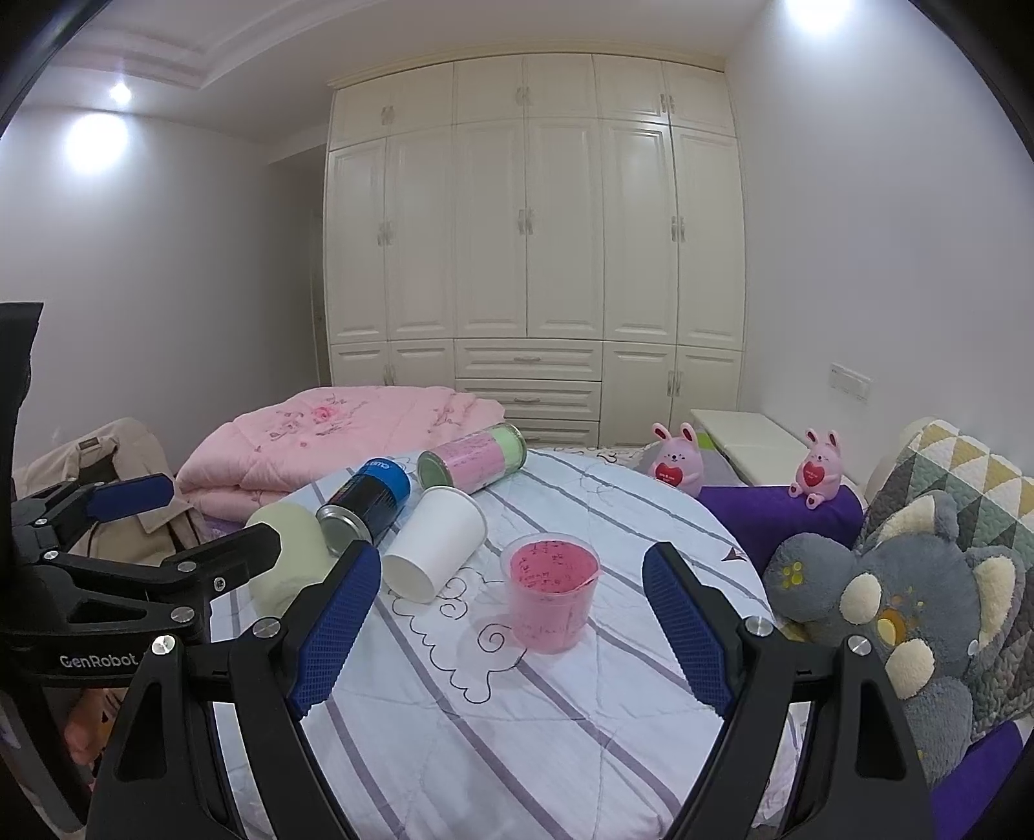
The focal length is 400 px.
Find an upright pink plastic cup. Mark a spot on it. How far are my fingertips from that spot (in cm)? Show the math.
Where the fingertips would meet: pixel (512, 553), depth: about 12.9 cm
Upright pink plastic cup: pixel (552, 601), depth: about 22.3 cm
Ahead = object depth - fingertip depth = 22.3 - 12.9 = 9.4 cm
Right of the fingertips: about 2.4 cm
Down from the fingertips: about 5.7 cm
Total distance = sqrt(ahead^2 + right^2 + down^2) = sqrt(9.4^2 + 2.4^2 + 5.7^2) = 11.3 cm
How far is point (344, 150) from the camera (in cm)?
174.1
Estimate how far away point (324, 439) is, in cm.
108.2
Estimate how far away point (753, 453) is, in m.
1.174
